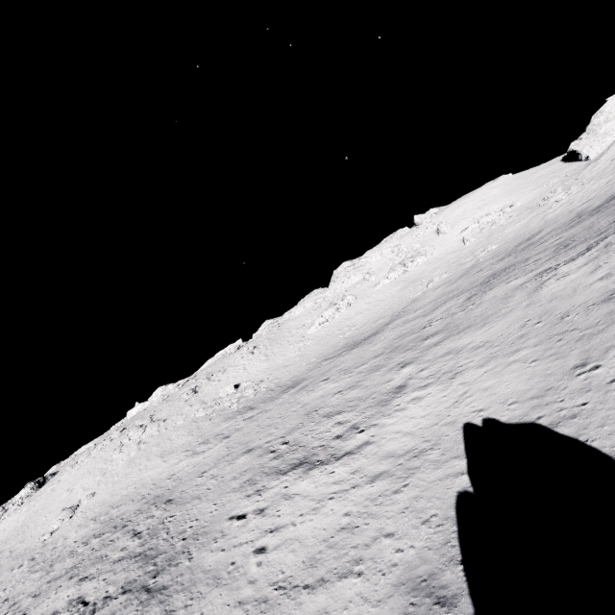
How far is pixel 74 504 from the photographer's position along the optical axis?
3503 cm

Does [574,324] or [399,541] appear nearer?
[399,541]

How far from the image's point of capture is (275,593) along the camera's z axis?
10594mm

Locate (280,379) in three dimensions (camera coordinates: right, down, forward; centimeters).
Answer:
(-389, 1017, 4369)

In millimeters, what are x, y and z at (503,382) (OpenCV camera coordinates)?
(9042, 3488, 14219)

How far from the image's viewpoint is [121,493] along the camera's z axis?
32.3 meters

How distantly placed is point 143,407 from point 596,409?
230 ft

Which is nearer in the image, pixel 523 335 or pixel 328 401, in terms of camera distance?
pixel 523 335

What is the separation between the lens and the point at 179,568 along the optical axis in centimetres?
1445

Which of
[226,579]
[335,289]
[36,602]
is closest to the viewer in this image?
[226,579]

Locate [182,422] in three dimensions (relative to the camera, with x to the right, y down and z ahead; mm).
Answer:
(-17166, 15719, 42094)

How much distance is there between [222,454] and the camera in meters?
26.5

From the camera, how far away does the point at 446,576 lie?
26.2 ft

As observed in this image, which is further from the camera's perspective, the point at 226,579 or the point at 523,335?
the point at 523,335

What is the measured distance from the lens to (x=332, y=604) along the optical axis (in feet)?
29.8

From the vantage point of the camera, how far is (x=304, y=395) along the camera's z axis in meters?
29.8

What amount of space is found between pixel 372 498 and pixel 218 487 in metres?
12.4

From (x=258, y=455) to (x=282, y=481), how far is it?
5.28 metres

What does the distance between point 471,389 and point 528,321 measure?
19.3ft

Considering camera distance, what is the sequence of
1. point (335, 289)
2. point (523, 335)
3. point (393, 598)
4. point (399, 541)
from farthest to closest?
point (335, 289) → point (523, 335) → point (399, 541) → point (393, 598)

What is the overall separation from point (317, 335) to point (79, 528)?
37.8m

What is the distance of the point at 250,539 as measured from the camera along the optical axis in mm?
13953

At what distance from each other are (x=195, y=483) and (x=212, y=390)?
26.7m
